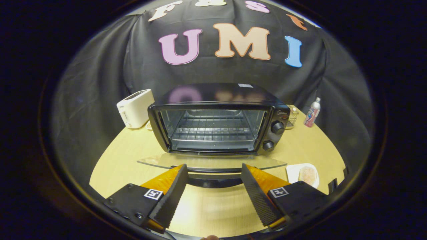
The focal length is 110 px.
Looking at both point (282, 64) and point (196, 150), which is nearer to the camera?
point (196, 150)

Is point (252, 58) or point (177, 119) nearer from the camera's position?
point (177, 119)

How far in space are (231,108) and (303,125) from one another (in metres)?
0.524

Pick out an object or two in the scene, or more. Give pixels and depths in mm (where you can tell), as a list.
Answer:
- toaster oven (217,126)
- small white plate (293,170): 253 mm
- food (308,175)

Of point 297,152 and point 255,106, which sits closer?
point 255,106

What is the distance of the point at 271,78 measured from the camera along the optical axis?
608 millimetres

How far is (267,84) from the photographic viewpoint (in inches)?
25.25

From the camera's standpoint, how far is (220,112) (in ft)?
1.548

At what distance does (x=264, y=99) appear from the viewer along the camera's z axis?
25.0 cm

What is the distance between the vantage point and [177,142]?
319 millimetres

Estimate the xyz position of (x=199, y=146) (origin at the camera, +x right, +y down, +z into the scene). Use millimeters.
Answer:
(-51, 76, 320)

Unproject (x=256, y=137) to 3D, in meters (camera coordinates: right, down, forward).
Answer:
(0.110, 0.041, 0.281)

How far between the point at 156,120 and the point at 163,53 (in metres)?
0.648

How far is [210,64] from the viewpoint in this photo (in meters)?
0.579

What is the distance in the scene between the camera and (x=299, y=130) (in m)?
0.433

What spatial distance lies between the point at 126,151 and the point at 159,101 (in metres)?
0.298

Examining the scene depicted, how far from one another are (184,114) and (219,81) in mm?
385

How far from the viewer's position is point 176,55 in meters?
0.538
